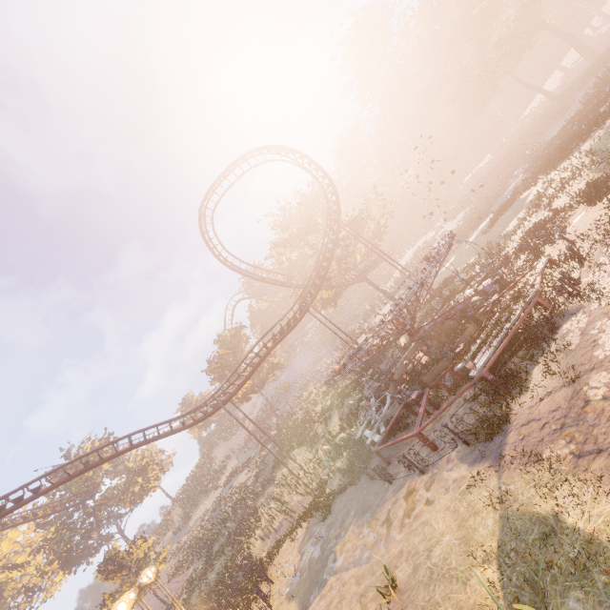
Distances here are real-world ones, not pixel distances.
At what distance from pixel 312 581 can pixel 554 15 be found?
99.6 metres

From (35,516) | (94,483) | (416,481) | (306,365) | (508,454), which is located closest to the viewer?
(508,454)

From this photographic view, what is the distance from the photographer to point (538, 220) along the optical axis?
60.1 ft

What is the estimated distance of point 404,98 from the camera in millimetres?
58906

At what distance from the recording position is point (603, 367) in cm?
661

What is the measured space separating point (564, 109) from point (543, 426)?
51982 millimetres

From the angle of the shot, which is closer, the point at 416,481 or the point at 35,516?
the point at 416,481

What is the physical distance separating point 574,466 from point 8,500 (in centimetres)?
2666

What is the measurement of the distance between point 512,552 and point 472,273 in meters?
20.0

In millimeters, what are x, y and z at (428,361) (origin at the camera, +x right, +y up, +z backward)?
(6873, -3158, -16984)

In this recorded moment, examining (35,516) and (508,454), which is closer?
(508,454)

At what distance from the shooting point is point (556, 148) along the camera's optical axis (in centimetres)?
2559

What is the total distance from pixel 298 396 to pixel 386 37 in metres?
67.9

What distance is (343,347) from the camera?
4459cm

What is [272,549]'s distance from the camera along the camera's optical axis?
63.1 ft

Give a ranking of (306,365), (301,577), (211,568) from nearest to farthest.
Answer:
(301,577) → (211,568) → (306,365)

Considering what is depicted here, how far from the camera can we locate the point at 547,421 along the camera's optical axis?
6.95 metres

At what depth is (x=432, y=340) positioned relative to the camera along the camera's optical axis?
2102cm

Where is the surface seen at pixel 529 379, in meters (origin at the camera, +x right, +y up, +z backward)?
(6.28, -2.09, -8.53)

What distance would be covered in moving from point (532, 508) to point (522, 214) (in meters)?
23.0

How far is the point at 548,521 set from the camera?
539 centimetres

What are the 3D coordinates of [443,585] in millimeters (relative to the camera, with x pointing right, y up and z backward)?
(2876, -5820, -6324)

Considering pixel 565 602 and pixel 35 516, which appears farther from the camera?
pixel 35 516
